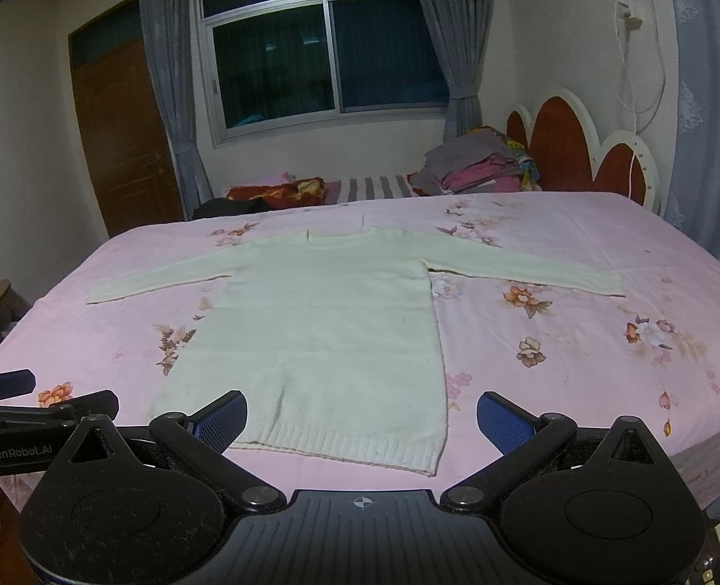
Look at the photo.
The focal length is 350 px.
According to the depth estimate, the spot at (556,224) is twenty-nine inches from the camera.
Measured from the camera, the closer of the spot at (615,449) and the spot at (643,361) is the spot at (615,449).
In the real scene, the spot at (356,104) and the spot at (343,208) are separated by sixty-one inches, point to point.
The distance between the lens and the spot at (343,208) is thirty-six inches.
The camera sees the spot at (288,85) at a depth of seventy-nine inches.
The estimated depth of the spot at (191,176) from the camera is eighty-two inches.
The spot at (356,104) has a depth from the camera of eighty-two inches.
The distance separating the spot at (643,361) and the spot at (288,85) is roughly ninety-four inches.
